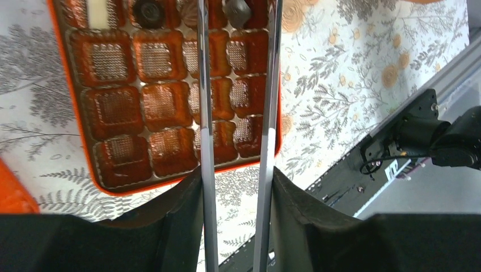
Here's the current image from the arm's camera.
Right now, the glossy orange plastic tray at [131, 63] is 13.5 cm from the gripper tips.
